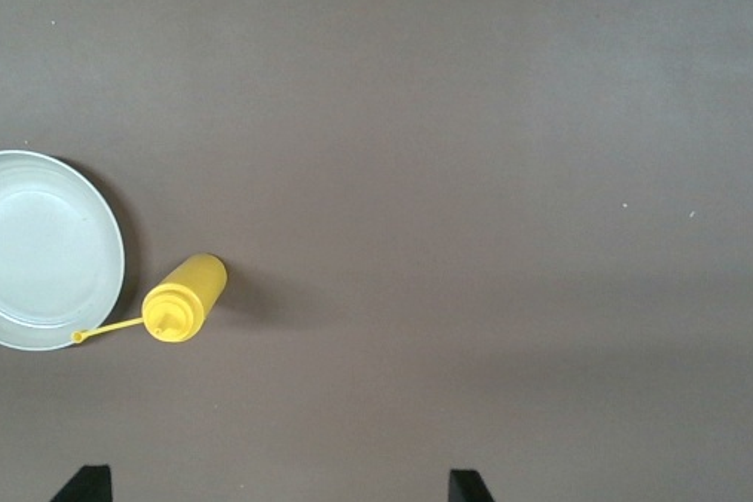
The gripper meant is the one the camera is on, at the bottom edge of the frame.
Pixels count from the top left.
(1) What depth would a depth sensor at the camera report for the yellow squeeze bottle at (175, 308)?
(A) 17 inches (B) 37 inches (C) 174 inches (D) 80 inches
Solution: (A)
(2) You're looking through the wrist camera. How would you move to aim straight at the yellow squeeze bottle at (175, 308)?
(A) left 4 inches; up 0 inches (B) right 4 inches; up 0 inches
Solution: (A)
